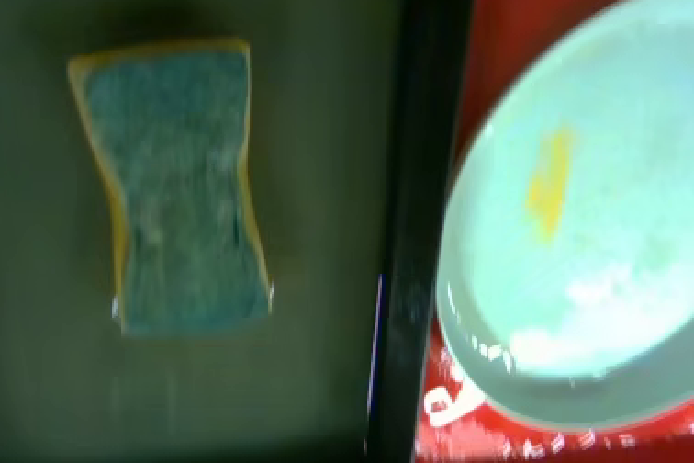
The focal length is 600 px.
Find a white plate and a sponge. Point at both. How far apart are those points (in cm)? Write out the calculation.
White plate: at (654, 203), depth ≈ 25.5 cm
Sponge: at (160, 92), depth ≈ 18.0 cm
Difference across the image ≈ 20.0 cm
Depth difference = 25.5 - 18.0 = 7.5 cm
Straight-line distance = √(difference across the image² + depth difference²) = √(20.0² + 7.5²) = 21.4 cm
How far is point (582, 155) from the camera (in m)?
0.240
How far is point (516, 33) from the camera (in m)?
0.217
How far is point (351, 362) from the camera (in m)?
0.260
